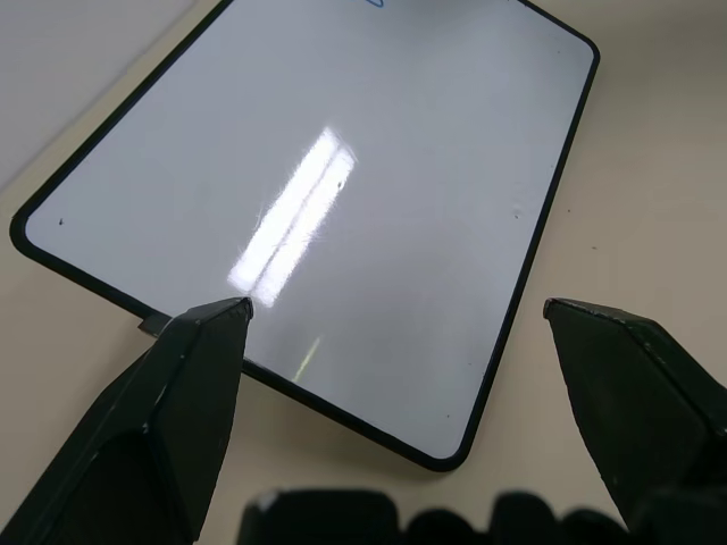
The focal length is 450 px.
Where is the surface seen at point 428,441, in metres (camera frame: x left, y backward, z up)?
(-0.025, -0.174, -0.065)

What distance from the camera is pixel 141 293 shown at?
16.4cm

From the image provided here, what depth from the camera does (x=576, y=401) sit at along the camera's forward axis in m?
0.090

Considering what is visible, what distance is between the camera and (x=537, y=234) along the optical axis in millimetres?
220

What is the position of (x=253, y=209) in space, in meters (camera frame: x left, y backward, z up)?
(0.046, -0.187, 0.027)

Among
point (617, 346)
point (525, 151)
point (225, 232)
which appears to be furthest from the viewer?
point (525, 151)

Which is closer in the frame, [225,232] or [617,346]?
[617,346]

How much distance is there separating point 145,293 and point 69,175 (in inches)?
2.18

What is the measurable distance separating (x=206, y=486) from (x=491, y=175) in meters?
0.196

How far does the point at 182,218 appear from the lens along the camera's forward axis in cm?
17.7

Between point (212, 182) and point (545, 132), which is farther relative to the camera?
point (545, 132)

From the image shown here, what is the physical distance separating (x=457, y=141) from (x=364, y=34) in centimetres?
7.7

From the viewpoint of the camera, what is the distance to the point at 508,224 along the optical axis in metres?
0.218

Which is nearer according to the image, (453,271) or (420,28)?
(453,271)

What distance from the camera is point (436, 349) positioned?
0.616 feet

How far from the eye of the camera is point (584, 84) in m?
0.266

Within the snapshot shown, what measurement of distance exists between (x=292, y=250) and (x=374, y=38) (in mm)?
133

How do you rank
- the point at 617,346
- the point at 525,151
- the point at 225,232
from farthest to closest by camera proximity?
the point at 525,151 → the point at 225,232 → the point at 617,346

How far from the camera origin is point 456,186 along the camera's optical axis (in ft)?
0.717

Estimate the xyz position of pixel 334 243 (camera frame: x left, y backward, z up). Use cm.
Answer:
(1.2, -19.2, 1.3)

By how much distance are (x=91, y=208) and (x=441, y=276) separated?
0.470 feet

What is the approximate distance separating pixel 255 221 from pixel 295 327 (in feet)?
0.155

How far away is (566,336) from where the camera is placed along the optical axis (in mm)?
97
